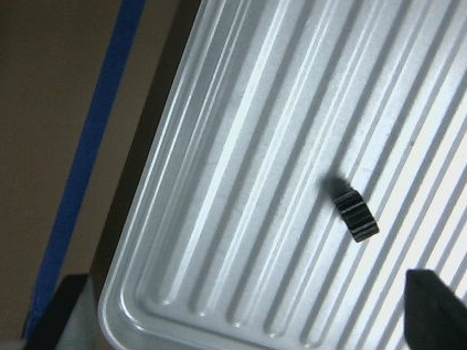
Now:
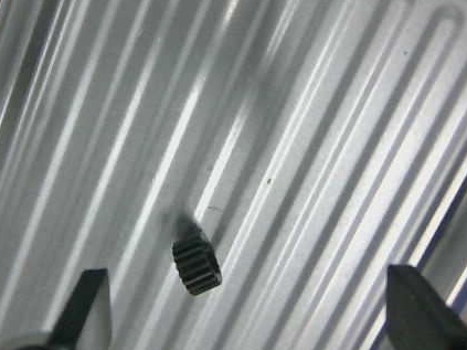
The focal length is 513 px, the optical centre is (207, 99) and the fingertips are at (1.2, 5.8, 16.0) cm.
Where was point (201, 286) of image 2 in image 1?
[364, 234]
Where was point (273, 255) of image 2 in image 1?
[414, 207]
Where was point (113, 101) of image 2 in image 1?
[281, 81]
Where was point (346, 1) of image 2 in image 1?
out of view
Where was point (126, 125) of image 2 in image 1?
[292, 101]
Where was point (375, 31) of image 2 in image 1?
out of view
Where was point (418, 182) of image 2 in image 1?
out of view
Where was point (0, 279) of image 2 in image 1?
[182, 241]
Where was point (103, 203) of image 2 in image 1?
[271, 170]
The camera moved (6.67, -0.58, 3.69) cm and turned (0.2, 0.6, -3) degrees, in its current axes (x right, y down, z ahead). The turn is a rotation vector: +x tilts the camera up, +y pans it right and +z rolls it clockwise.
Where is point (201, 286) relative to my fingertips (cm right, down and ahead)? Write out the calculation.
Match in image 1: (364, 234)
Lens distortion: small
With the camera's turn undone = (364, 234) rotated by (-0.2, -0.6, 3) degrees = (351, 243)
Disparity in x = 351 - 201 = 150 px
Pixels from centre = 351 - 207 = 144 px
Depth = (focal length * move right - pixels from centre * move ahead) / disparity = (513 * 6.67 - 144 * 3.69) / 150 = (3421.71 - 531.36) / 150 = 2890.35 / 150 = 19.3 cm
Right of the camera = (x - centre x) * depth / focal length = (201 - 207) * 19.3 / 513 = -0.2 cm
Down from the camera = (y - centre y) * depth / focal length = (286 - 99) * 19.3 / 513 = 7.0 cm
From the fingertips = (right, down, depth) - fingertips = (-0.2, 7.0, 19.3) - (1.2, 5.8, 16.0) = (-1.4, 1.2, 3.3) cm
Between the fingers? no
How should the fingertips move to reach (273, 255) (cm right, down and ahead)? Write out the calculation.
Match in image 1: (414, 207)
Lens distortion: small
With the camera's turn undone = (414, 207) rotated by (-0.2, -0.6, 3) degrees = (402, 219)
Disparity in x = 402 - 273 = 129 px
Pixels from centre = 402 - 207 = 195 px
Depth = (focal length * move right - pixels from centre * move ahead) / disparity = (513 * 6.67 - 195 * 3.69) / 129 = (3421.71 - 719.55) / 129 = 2702.16 / 129 = 20.9 cm
Right of the camera = (x - centre x) * depth / focal length = (273 - 207) * 20.9 / 513 = 2.7 cm
Down from the camera = (y - centre y) * depth / focal length = (255 - 99) * 20.9 / 513 = 6.4 cm
From the fingertips = (right, down, depth) - fingertips = (2.7, 6.4, 20.9) - (1.2, 5.8, 16.0) = (1.5, 0.6, 4.9) cm
Between the fingers? no
